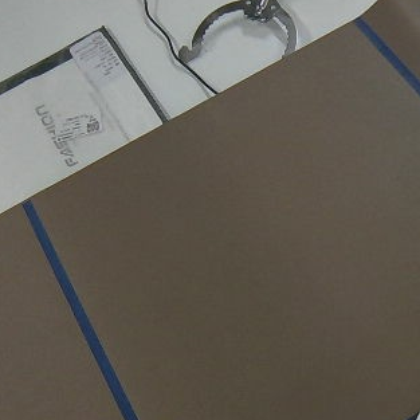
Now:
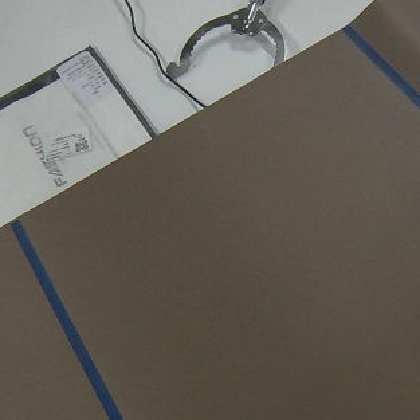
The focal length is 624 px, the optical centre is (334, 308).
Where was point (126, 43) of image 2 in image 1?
[139, 24]
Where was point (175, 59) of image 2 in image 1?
[187, 43]
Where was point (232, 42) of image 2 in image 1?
[244, 28]
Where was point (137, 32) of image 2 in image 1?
[149, 14]
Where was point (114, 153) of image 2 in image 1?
[125, 136]
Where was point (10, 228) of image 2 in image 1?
[21, 208]
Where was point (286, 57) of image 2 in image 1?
[297, 45]
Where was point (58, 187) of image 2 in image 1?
[69, 167]
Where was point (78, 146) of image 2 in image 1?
[89, 127]
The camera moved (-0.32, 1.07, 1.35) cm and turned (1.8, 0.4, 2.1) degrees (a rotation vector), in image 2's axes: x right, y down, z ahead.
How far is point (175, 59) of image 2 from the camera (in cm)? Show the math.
Same point in image 1: (187, 43)
Lens distortion: small
Without the rotation = (187, 43) rotated by (-1.8, -0.4, -2.1) degrees = (175, 71)
Disparity in y = 71 - 59 = 12 px
Pixels from centre = 71 - 308 = -237 px
Depth = (focal length * move down - pixels from centre * move ahead) / disparity = (624 * 1.07 - (-237) * 1.35) / 12 = (667.68 - (-319.95)) / 12 = 987.63 / 12 = 82.3 cm
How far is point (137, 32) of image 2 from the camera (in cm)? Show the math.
Same point in image 1: (149, 14)
Lens distortion: small
Without the rotation = (149, 14) rotated by (-1.8, -0.4, -2.1) degrees = (137, 44)
Disparity in y = 44 - 32 = 12 px
Pixels from centre = 44 - 308 = -264 px
Depth = (focal length * move down - pixels from centre * move ahead) / disparity = (624 * 1.07 - (-264) * 1.35) / 12 = (667.68 - (-356.4)) / 12 = 1024.08 / 12 = 85.3 cm
